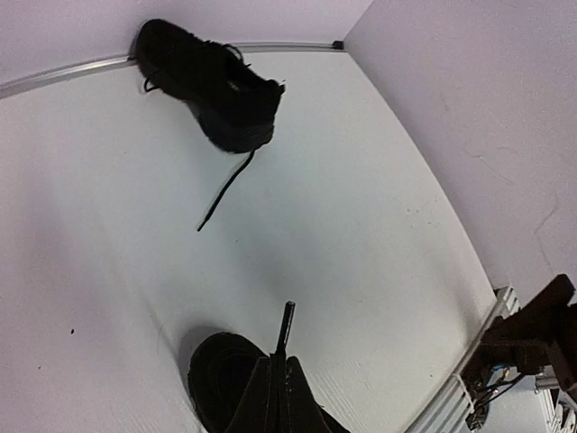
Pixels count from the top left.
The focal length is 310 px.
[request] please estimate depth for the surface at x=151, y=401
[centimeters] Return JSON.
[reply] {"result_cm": 26.1}
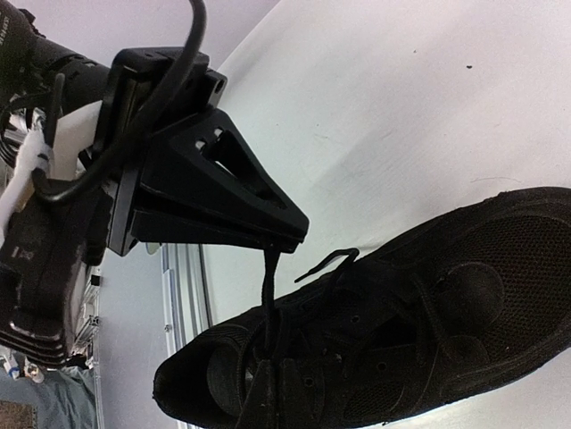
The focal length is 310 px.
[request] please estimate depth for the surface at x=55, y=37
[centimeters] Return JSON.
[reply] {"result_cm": 41.2}
